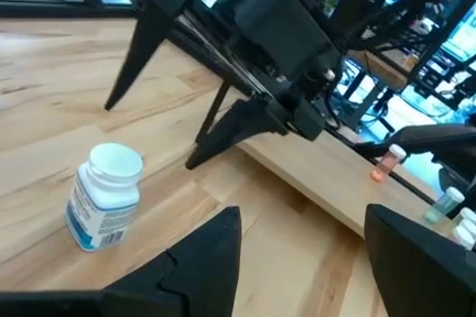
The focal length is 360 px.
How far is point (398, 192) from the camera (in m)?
0.576
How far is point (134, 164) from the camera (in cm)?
27.9
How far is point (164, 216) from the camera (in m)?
0.364
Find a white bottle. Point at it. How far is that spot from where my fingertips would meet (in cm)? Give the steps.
Where the fingertips would meet: at (303, 222), depth ~ 11.0 cm
White bottle: at (104, 200), depth ~ 26.7 cm
Ahead = object depth - fingertip depth = 26.7 - 11.0 = 15.7 cm
Right of the fingertips ~ -13.5 cm
Down from the fingertips ~ 1.2 cm
Distance = sqrt(ahead**2 + right**2 + down**2) = sqrt(15.7**2 + (-13.5)**2 + 1.2**2) = 20.7 cm
